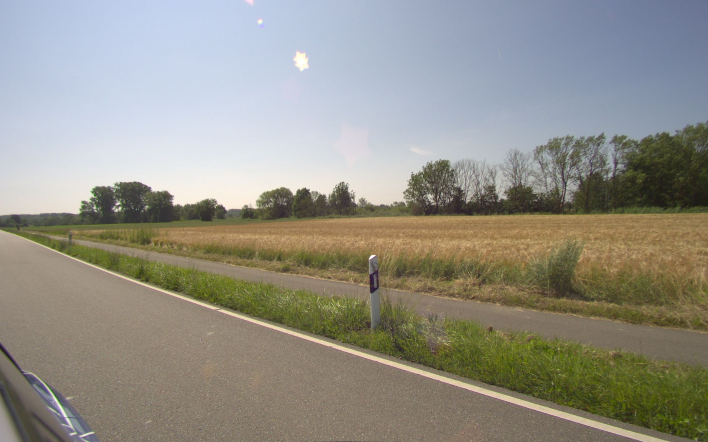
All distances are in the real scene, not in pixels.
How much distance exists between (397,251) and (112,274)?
30.1 ft

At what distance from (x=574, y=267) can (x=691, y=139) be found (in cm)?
6807

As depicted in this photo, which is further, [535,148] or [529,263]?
[535,148]

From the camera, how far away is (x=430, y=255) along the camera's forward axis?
1093 cm

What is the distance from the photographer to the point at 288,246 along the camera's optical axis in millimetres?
17260

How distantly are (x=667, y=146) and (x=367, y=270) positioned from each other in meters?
70.5

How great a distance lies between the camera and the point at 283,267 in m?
12.4

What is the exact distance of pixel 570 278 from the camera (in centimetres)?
749

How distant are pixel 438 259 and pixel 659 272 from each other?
459cm

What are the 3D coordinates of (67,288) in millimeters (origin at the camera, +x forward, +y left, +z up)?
(8944, 6833, -1620)

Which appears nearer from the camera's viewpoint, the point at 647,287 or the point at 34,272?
the point at 647,287

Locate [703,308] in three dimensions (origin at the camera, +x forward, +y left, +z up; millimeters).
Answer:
(6277, -6052, -1474)

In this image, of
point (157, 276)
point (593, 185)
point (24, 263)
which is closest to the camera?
point (157, 276)

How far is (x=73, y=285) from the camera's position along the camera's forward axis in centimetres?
943

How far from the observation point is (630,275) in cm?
740

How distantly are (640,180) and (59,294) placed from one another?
75331mm

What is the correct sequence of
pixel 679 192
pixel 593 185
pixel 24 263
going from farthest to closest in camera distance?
1. pixel 593 185
2. pixel 679 192
3. pixel 24 263

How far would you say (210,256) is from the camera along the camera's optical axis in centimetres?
1740

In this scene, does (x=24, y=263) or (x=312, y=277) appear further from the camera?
(x=24, y=263)

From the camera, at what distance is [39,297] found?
7.81 metres

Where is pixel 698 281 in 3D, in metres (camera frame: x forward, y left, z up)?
(6.78, -6.45, -1.12)

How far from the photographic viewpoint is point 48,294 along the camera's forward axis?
812 cm

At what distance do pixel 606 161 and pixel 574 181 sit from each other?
6349 millimetres
